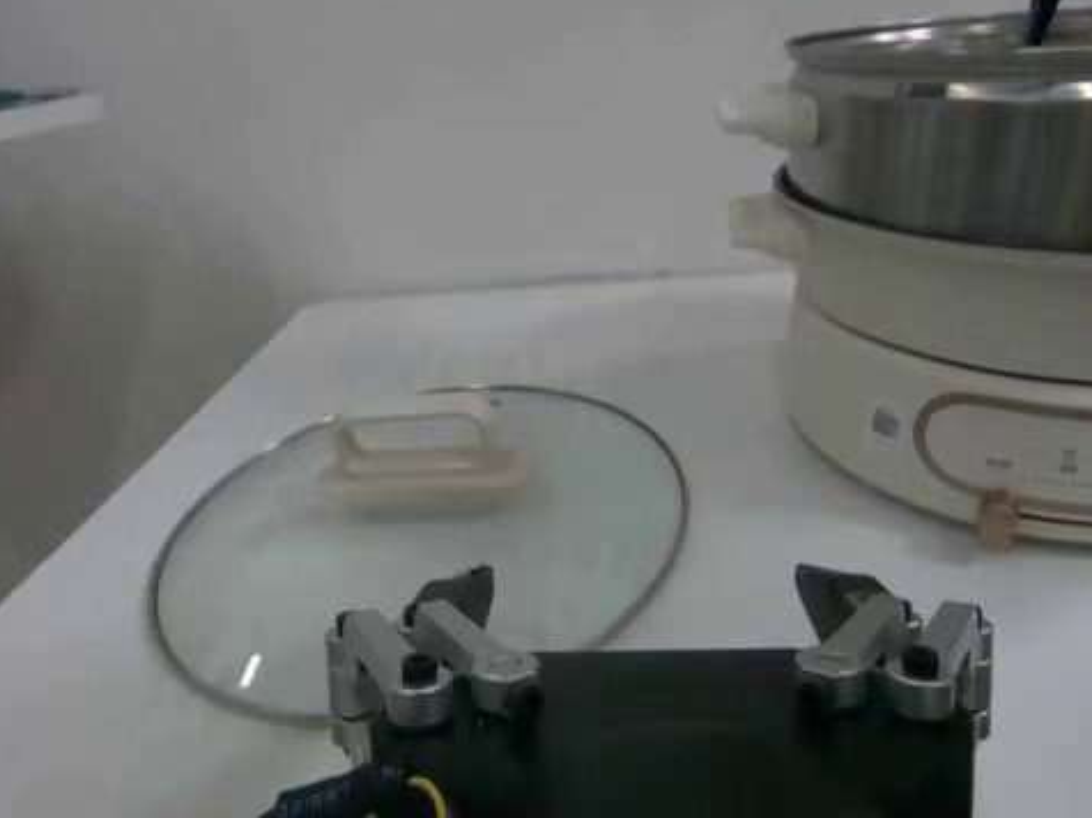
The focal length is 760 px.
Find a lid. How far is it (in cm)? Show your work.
Pixel: (373, 508)
Edge pixels: (152, 616), (680, 471)
Span in pixels = sqrt((680 - 152)^2 + (616 - 471)^2) = 548 px
Physical span ≈ 27.9 cm
Distance = focal length * physical span / span in pixels = 760 * 27.9 / 548 = 38.7 cm
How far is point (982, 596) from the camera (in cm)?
33.7
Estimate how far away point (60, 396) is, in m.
0.82
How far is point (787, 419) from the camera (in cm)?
48.5
